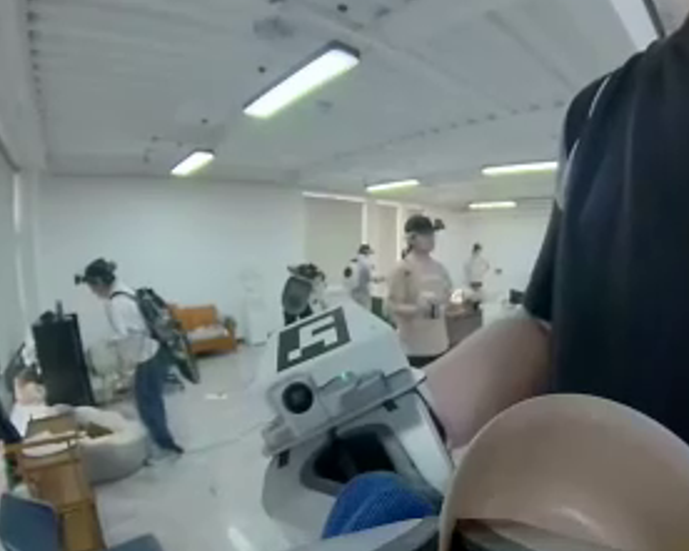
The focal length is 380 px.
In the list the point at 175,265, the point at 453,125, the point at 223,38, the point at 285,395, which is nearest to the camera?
the point at 285,395

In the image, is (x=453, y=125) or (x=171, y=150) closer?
(x=453, y=125)

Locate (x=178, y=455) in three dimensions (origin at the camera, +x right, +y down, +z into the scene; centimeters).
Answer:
(-136.6, 135.4, 276.7)

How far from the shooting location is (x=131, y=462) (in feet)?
8.118

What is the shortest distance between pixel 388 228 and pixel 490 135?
2.827 m

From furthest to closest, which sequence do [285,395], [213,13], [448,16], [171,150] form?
[171,150] → [213,13] → [448,16] → [285,395]

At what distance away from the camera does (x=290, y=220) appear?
6267mm

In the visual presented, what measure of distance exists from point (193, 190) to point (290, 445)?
572.7 centimetres

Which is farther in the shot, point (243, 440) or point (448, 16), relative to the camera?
point (243, 440)

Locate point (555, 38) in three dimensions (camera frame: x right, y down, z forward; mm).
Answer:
(1205, -1540, 1950)

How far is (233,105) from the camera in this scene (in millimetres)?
3559

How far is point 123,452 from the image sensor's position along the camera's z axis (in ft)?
8.014

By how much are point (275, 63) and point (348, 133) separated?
1692mm

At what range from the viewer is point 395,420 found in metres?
0.182

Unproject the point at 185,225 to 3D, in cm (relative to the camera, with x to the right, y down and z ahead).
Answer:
(-220.2, -71.3, 532.4)

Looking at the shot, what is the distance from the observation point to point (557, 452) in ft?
0.357

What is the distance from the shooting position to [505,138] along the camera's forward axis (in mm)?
3913

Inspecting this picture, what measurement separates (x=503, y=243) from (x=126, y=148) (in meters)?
5.253

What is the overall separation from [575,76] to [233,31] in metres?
2.356

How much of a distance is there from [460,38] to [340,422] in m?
2.645

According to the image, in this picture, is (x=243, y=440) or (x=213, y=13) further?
(x=243, y=440)

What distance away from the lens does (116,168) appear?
4700 millimetres

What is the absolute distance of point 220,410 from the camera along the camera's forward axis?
11.816 feet
